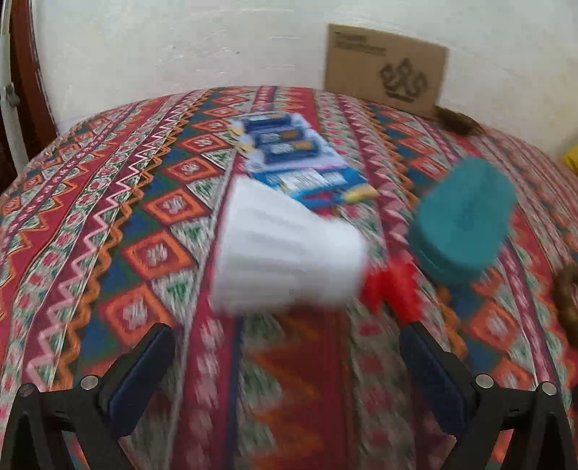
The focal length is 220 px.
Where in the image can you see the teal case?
(464, 217)

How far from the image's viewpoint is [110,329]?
84 millimetres

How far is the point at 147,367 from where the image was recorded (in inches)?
2.46

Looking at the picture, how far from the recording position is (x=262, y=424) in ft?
0.237

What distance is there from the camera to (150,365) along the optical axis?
6.5cm

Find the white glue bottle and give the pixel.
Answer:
(285, 253)

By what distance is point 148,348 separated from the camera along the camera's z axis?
0.222 feet
